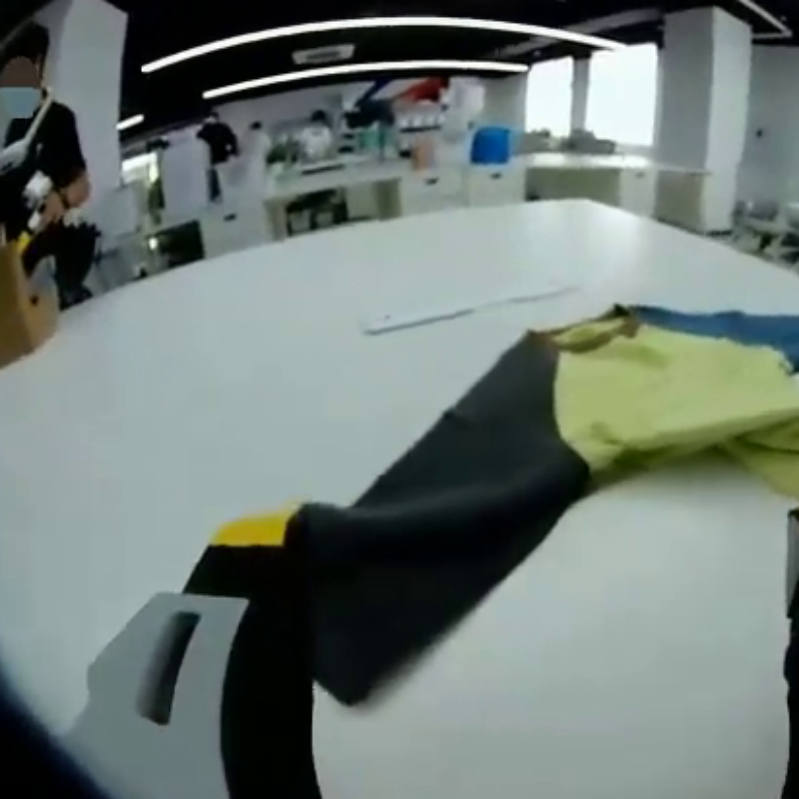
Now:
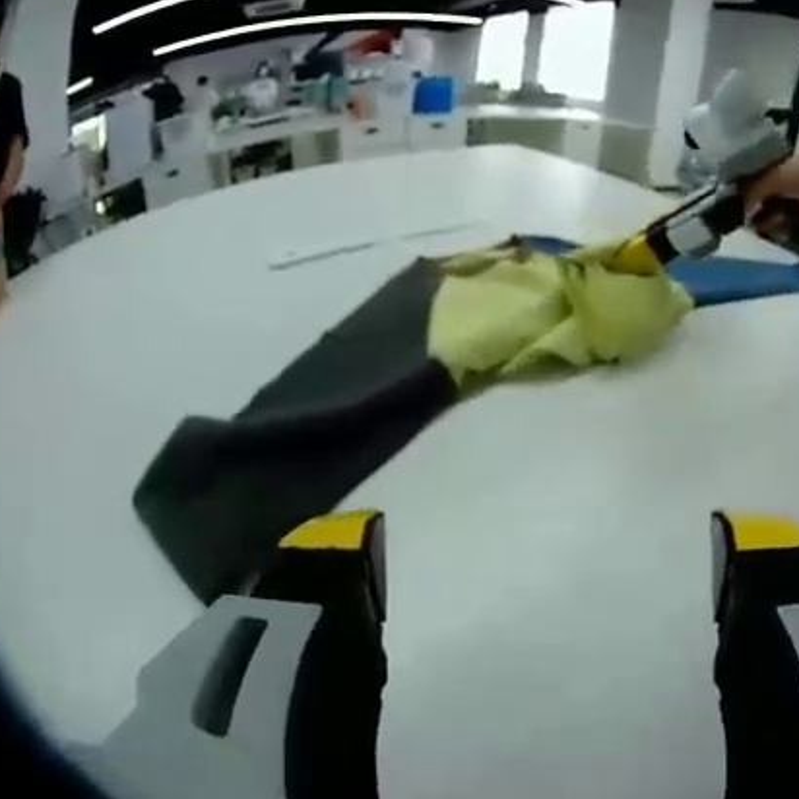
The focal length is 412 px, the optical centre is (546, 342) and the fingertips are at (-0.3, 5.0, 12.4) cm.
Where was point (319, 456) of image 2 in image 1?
[462, 552]
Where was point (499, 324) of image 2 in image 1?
[625, 407]
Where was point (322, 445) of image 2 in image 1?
[466, 540]
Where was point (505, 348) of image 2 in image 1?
[638, 434]
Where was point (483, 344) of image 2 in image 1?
[614, 429]
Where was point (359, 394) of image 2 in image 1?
[497, 486]
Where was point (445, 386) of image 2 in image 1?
[584, 476]
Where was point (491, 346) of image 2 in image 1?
[621, 431]
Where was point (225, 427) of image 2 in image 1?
[352, 519]
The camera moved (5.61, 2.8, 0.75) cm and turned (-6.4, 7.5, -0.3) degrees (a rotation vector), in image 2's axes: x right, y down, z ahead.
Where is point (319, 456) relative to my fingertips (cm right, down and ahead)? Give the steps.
Match in image 1: (462, 552)
Lens distortion: too large to triangulate
Estimated depth ≈ 20.1 cm
Right of the camera ≈ -12.9 cm
Down from the camera ≈ 6.5 cm
From the fingertips = (right, down, depth) - fingertips = (-12.9, 6.5, 20.1) - (-0.3, 5.0, 12.4) = (-12.6, 1.5, 7.7) cm
If I closed now, would that point be between the fingertips? no
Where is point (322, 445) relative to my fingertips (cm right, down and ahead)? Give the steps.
Match in image 1: (466, 540)
Lens distortion: too large to triangulate
Estimated depth ≈ 20.4 cm
Right of the camera ≈ -12.7 cm
Down from the camera ≈ 5.9 cm
From the fingertips = (right, down, depth) - fingertips = (-12.7, 5.9, 20.4) - (-0.3, 5.0, 12.4) = (-12.4, 0.9, 8.0) cm
If I closed now, would that point be between the fingertips? no
